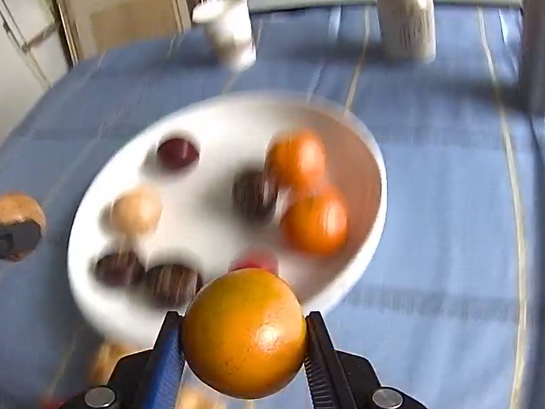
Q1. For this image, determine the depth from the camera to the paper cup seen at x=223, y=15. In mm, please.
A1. Somewhere near 438mm.

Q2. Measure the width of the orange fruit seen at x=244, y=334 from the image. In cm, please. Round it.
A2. About 4cm.

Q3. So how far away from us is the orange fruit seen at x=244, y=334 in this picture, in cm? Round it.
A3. Roughly 10cm from the viewpoint.

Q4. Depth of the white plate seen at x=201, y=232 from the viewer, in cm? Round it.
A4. Depth: 32cm.

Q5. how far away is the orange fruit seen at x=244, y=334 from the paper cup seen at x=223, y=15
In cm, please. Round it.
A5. Straight line: 44cm.

